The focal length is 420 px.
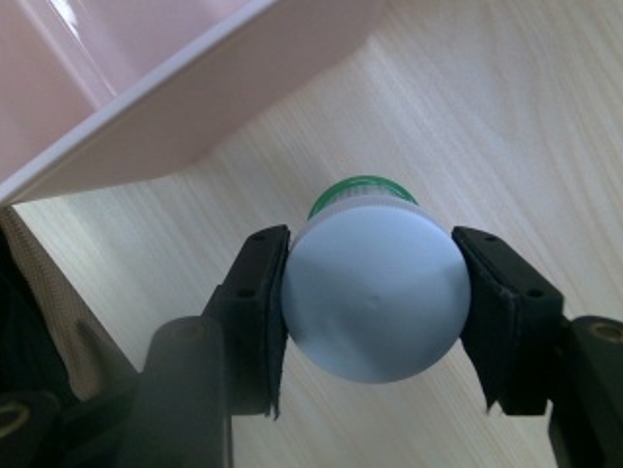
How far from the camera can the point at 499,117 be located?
0.207 m

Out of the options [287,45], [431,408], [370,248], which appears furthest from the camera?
[431,408]

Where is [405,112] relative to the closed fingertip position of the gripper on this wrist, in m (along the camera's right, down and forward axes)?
(0.033, -0.067, 0.098)

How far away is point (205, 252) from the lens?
230 millimetres

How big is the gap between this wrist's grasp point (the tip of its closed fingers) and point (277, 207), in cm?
11.7

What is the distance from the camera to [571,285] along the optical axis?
22.1cm

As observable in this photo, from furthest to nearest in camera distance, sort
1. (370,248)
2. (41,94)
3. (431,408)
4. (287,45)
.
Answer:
(431,408) → (41,94) → (287,45) → (370,248)

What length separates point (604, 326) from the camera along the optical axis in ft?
0.216

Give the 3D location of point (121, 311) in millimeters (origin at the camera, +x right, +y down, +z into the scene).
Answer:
(-105, 43, 240)

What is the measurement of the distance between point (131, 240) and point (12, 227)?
125 mm

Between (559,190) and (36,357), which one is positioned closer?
(559,190)

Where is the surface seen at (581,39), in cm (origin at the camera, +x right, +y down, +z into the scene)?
(13.0, -9.4, 19.7)

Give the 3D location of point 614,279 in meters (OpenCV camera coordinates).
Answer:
(0.163, 0.025, 0.218)

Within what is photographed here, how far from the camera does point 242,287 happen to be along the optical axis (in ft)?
0.254

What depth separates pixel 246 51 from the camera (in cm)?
10.6

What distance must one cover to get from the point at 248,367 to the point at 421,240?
0.040 meters

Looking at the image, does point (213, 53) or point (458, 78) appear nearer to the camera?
point (213, 53)

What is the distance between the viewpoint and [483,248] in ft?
0.288

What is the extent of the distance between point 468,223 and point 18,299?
0.296 m

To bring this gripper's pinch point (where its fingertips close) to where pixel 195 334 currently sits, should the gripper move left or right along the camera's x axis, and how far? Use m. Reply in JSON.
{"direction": "left", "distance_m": 0.033}

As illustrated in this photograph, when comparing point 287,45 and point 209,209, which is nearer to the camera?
point 287,45

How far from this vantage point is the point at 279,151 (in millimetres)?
217

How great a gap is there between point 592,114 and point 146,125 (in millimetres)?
206

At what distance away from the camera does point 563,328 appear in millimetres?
68

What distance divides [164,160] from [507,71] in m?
0.166

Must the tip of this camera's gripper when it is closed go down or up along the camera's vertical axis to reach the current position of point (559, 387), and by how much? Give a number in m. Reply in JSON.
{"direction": "down", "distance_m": 0.019}
